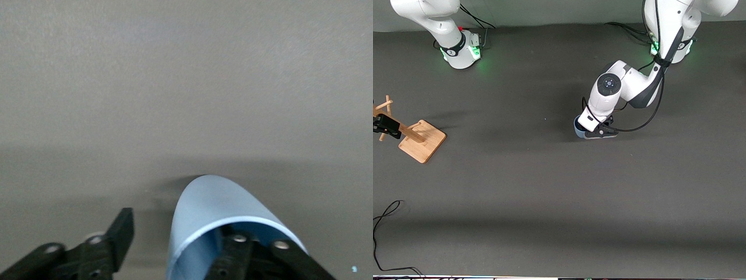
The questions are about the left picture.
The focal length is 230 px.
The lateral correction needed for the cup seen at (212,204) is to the right.
